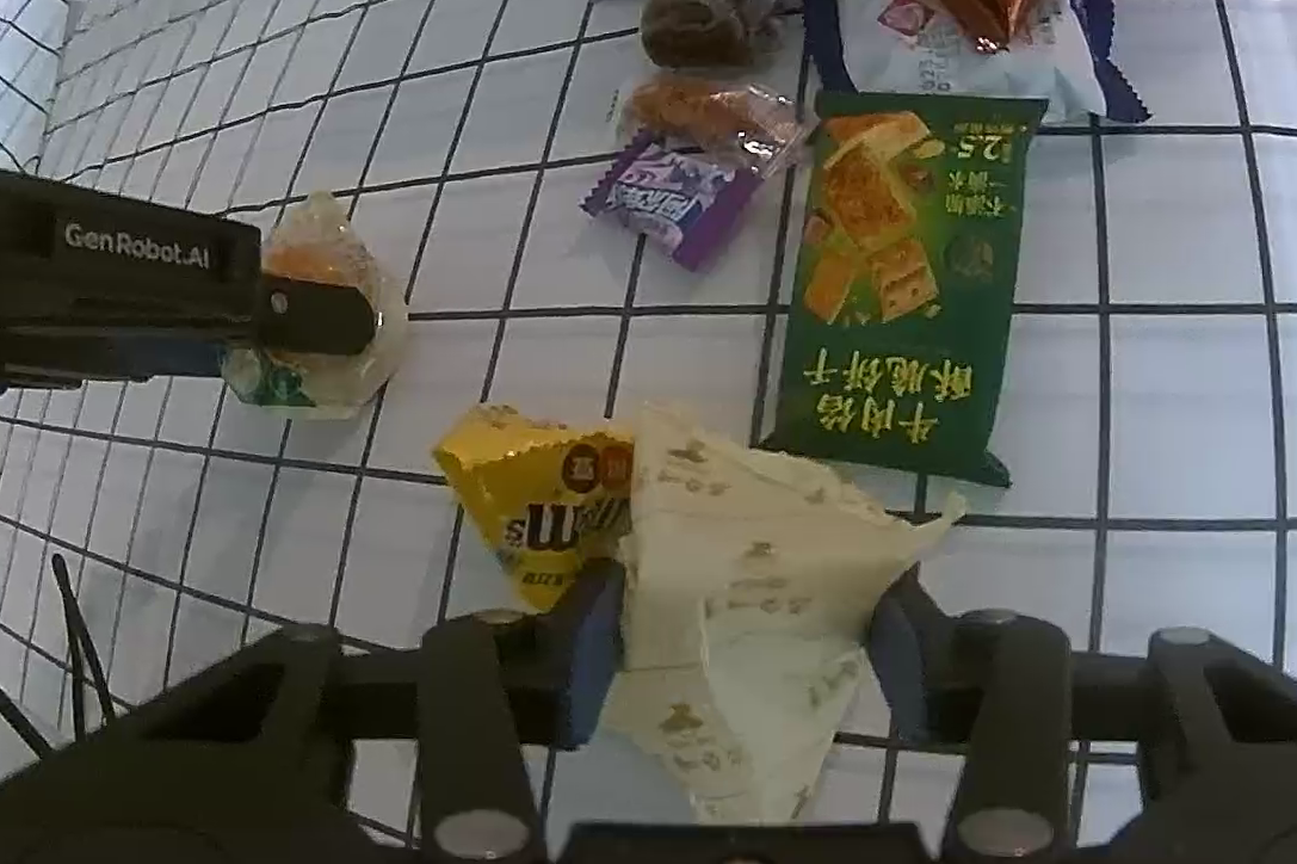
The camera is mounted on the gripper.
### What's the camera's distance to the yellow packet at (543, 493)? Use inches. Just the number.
6.8

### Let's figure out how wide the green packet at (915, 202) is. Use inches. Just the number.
1.8

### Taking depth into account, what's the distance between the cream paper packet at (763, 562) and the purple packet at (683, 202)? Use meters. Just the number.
0.115

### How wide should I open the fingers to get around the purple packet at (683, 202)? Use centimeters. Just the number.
2.4

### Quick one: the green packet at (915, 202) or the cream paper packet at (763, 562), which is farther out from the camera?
green packet

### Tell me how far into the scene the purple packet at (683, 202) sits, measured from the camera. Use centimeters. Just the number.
21.5

